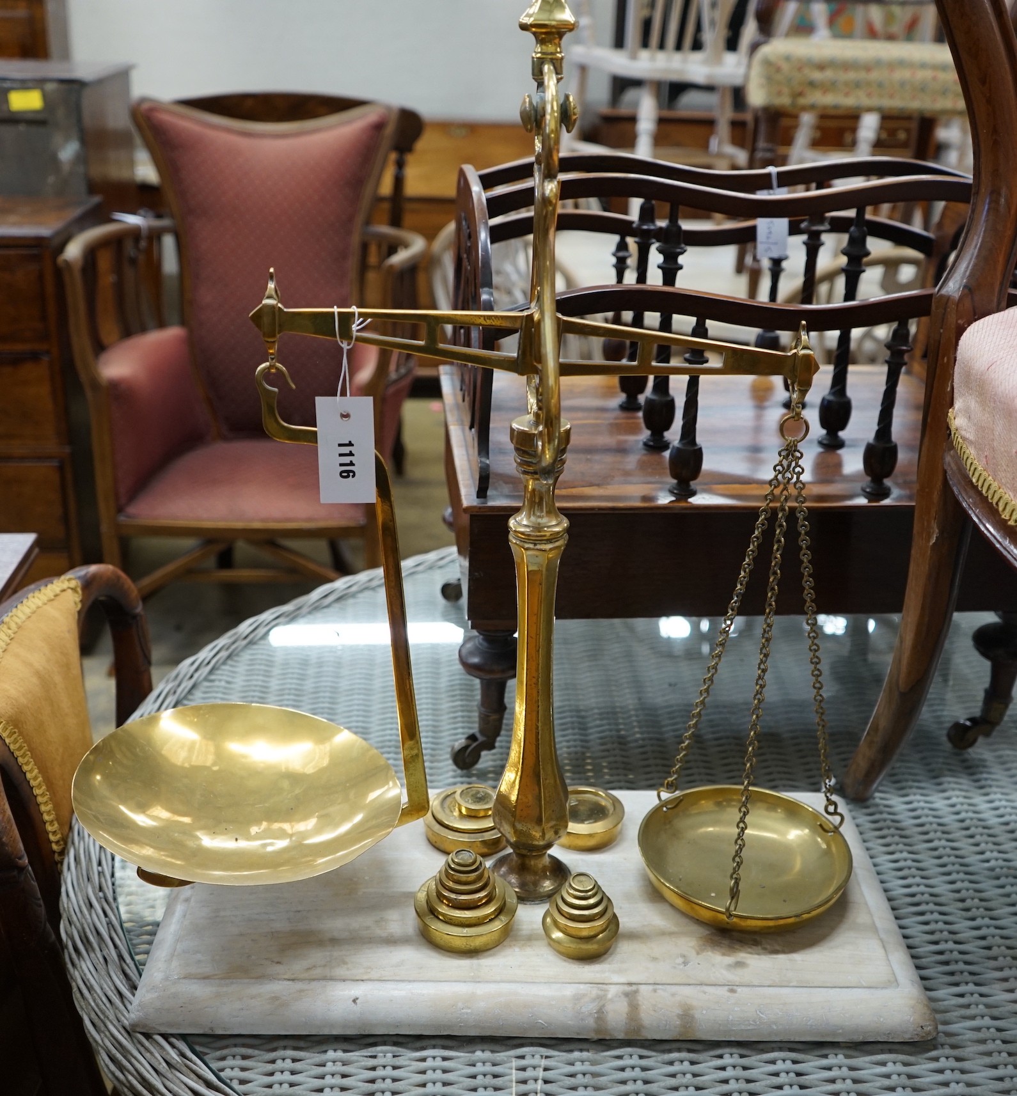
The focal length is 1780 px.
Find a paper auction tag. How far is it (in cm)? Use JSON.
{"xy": [345, 448], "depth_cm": 120.4}
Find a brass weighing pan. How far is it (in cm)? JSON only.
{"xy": [256, 776], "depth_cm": 135.6}
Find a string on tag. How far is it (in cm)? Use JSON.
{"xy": [346, 353], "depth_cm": 119.8}
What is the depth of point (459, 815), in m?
1.36
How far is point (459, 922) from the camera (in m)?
1.26
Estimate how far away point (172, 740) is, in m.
1.38
